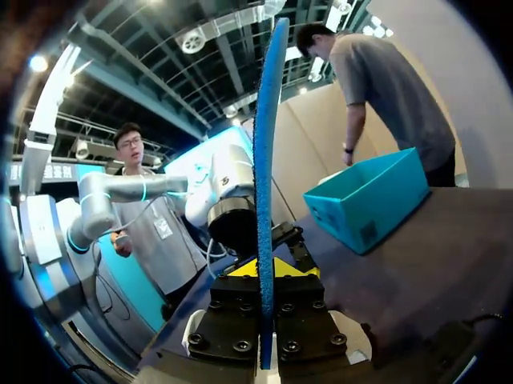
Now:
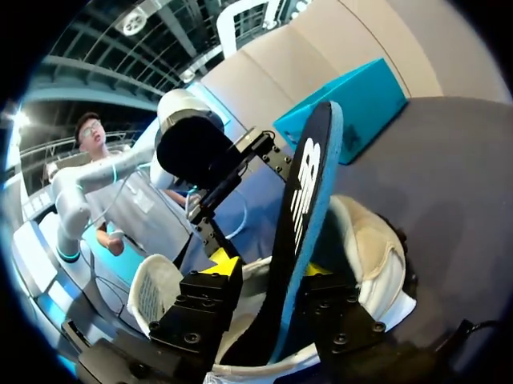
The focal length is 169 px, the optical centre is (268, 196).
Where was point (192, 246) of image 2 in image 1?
[199, 286]
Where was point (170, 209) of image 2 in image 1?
[185, 243]
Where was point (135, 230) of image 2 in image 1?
[146, 248]
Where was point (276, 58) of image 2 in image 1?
[316, 117]
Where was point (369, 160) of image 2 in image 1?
[379, 256]
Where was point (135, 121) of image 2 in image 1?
[171, 138]
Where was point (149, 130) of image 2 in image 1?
[184, 158]
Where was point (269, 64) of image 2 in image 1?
[309, 123]
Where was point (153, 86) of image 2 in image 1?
[197, 110]
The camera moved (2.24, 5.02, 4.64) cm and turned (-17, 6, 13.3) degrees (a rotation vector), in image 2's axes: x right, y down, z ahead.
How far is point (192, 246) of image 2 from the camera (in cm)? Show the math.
In image 1: (199, 286)
Lens distortion: too large to triangulate
Depth by eye: about 67.2 cm
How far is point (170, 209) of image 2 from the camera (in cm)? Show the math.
In image 1: (185, 243)
Lens distortion: too large to triangulate
Depth by eye: about 82.4 cm
